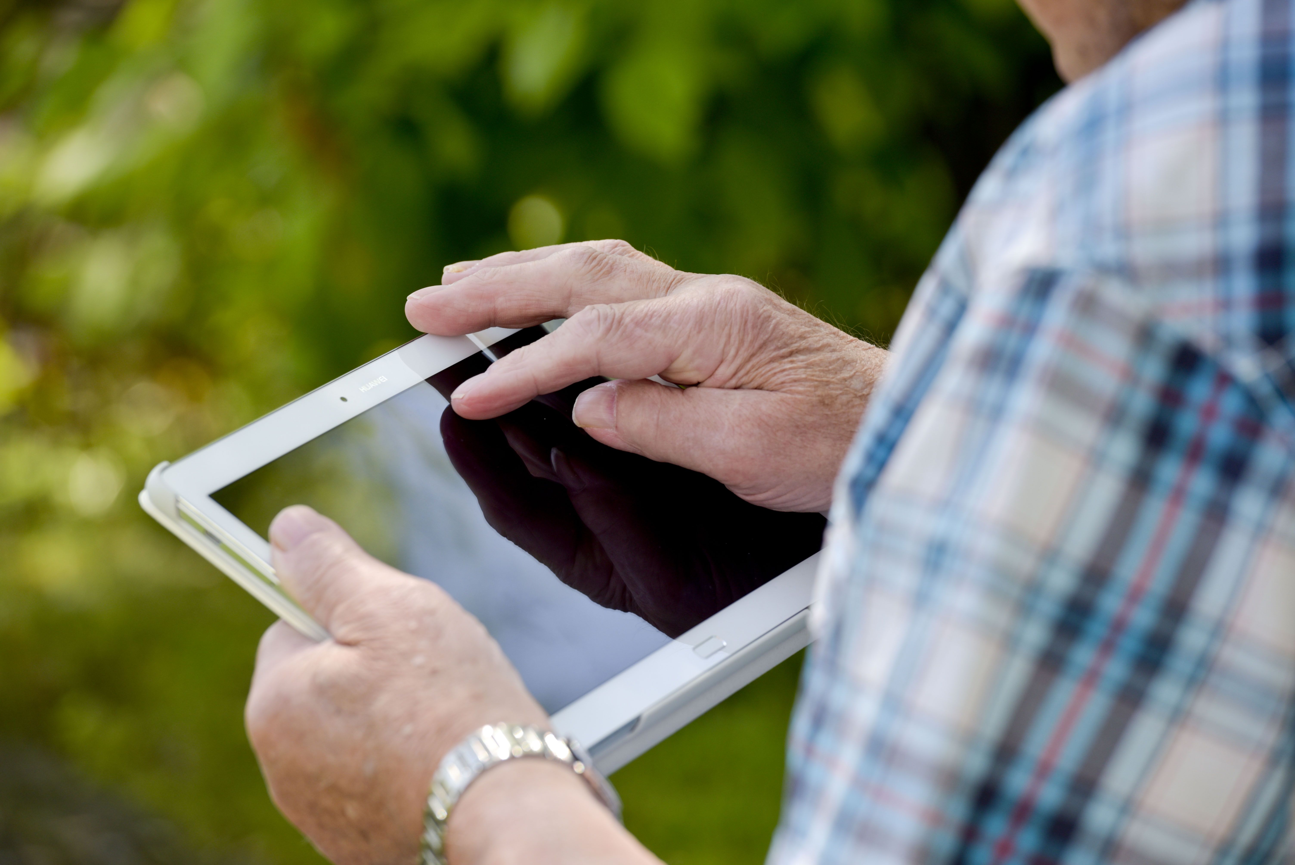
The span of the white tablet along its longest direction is 23.0 cm.
